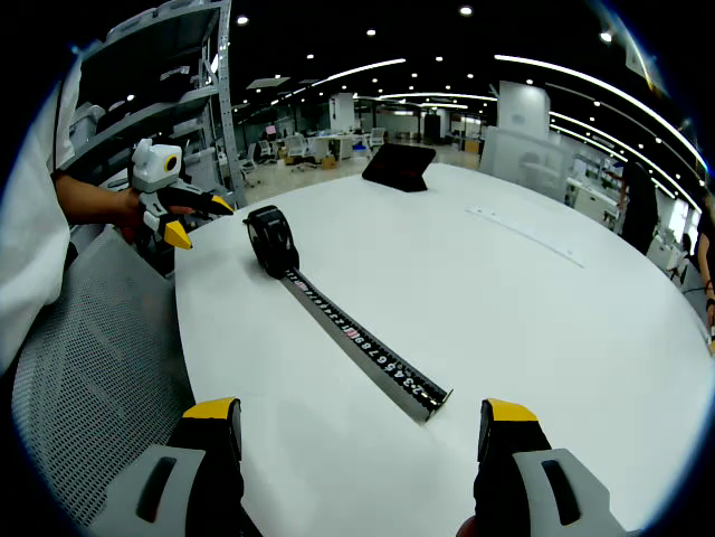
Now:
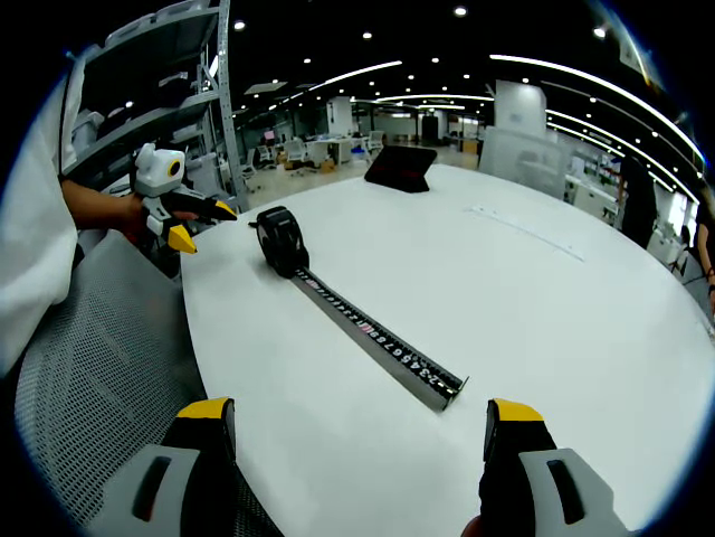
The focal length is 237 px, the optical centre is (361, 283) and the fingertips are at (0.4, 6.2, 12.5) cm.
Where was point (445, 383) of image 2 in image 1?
[428, 394]
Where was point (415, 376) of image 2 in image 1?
[398, 386]
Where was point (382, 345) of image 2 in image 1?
[367, 351]
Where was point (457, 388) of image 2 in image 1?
[441, 400]
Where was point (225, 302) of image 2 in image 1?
[217, 301]
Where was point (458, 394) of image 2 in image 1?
[442, 406]
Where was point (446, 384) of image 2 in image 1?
[430, 395]
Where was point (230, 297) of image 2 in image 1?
[222, 295]
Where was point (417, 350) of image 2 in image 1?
[402, 358]
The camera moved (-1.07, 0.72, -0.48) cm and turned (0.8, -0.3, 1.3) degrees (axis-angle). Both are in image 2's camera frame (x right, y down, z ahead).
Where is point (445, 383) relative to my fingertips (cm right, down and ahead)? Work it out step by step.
Same point in image 1: (428, 394)
Lens distortion: noticeable, but triangulation still works here
Corrected for the turn = (428, 394) rotated by (-0.8, 0.3, -1.3) degrees = (432, 397)
Disparity in y = 397 - 383 = 14 px
Pixels from centre = 397 - 283 = 114 px
Depth = (focal length × move down - pixels from centre × move ahead) / disparity = (237 × 0.72 - 114 × (-0.48)) / 14 = (170.64 - (-54.72)) / 14 = 225.36 / 14 = 16.1 cm
Right of the camera ≈ 6.4 cm
Down from the camera ≈ 7.6 cm
Offset = (right, down, depth) - fingertips = (6.4, 7.6, 16.1) - (0.4, 6.2, 12.5) = (6.0, 1.4, 3.6) cm
Is that point where the fingertips would close? no
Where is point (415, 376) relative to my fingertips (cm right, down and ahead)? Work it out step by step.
Same point in image 1: (398, 386)
Lens distortion: small
Corrected for the turn = (398, 386) rotated by (-0.8, 0.3, -1.3) degrees = (402, 389)
Disparity in x = 402 - 415 = -13 px
Pixels from centre = 402 - 361 = 41 px
Depth = (focal length × move right - pixels from centre × move ahead) / disparity = (237 × (-1.07) - 41 × (-0.48)) / (-13) = (-253.59 - (-19.68)) / (-13) = -233.91 / (-13) = 18.0 cm
Right of the camera ≈ 4.4 cm
Down from the camera ≈ 7.6 cm
Offset = (right, down, depth) - fingertips = (4.4, 7.6, 18.0) - (0.4, 6.2, 12.5) = (4.0, 1.4, 5.5) cm
Is that point where the fingertips would close? no
